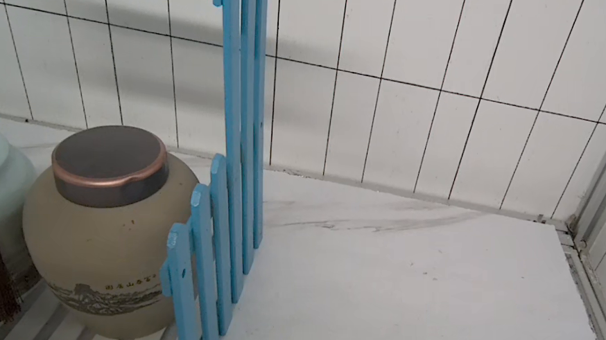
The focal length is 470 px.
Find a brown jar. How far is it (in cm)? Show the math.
Location: (107, 201)
Endpoints: (87, 327), (122, 126)
Size in pixels = sqrt((122 - 87)^2 + (327 - 126)^2) = 204 px
Physical size: about 14.2 cm
Depth = focal length * physical size / size in pixels = 470 * 14.2 / 204 = 32.7 cm
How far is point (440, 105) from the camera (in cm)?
60.1
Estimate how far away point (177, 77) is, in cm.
61.8
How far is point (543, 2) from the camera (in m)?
0.52
